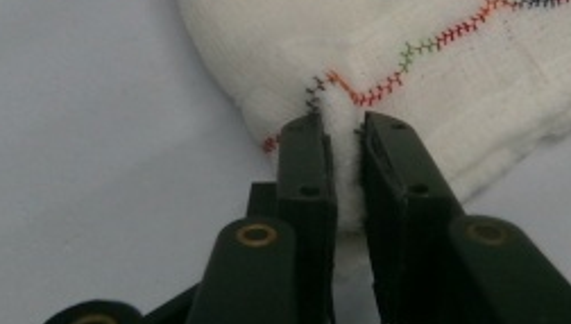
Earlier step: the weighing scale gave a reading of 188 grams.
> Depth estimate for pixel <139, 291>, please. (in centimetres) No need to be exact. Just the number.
10
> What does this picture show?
A dark two-fingered gripper reaches toward a piece of white fabric with colorful zigzag stitching, lying on a plain pale surface.
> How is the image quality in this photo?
The image is somewhat soft and low in resolution, with dim, even lighting.
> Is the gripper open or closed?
The gripper is slightly open, with a narrow gap between its fingers.
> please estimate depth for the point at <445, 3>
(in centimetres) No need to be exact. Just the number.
10
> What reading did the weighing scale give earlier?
The scale gave a reading of 188 grams.
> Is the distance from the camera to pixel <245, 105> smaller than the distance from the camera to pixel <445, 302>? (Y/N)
N
